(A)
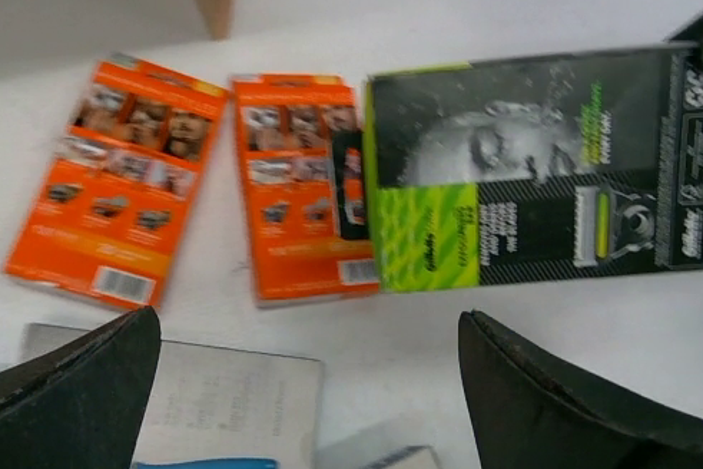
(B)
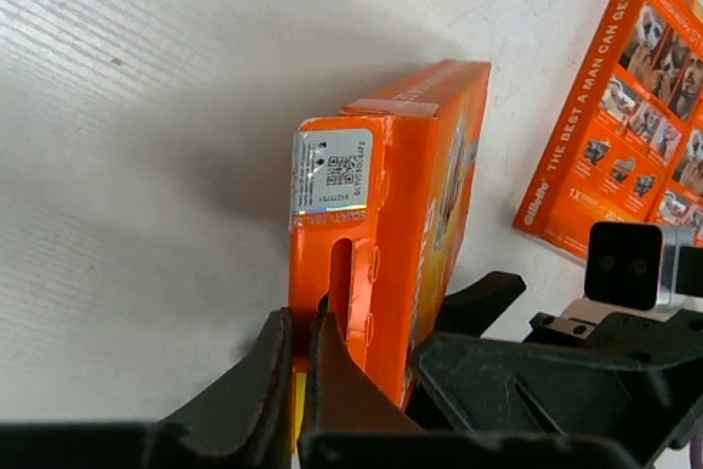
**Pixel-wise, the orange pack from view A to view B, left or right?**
right

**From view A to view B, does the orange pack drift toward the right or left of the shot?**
right

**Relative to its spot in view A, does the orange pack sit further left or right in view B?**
right

